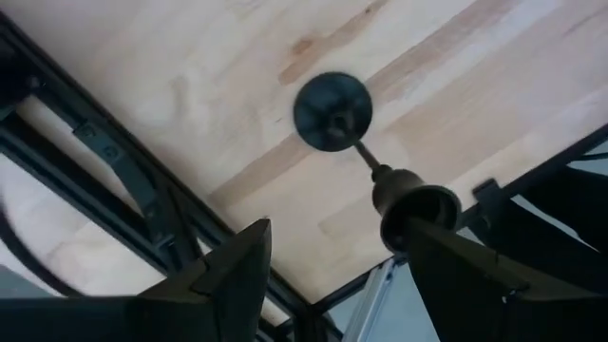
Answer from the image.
Operator: Which one is less deep in the scene, point <248, 127> or point <238, 276>?
Robot: Point <238, 276>
Operator: From this vantage point, how far off is point <313, 294>?
Robot: 36.4 cm
Operator: how far is it point <388, 121> to point <313, 294>
Robot: 21.9 cm
Operator: Determine whether point <262, 240> is positioned at a distance of less than 3.8 cm from the camera. True or false?
Robot: False
Operator: Is point <414, 322> less than 60 cm out from the lens? True or false?
Robot: True
Operator: what depth is point <404, 207> at
Robot: 12.6 cm
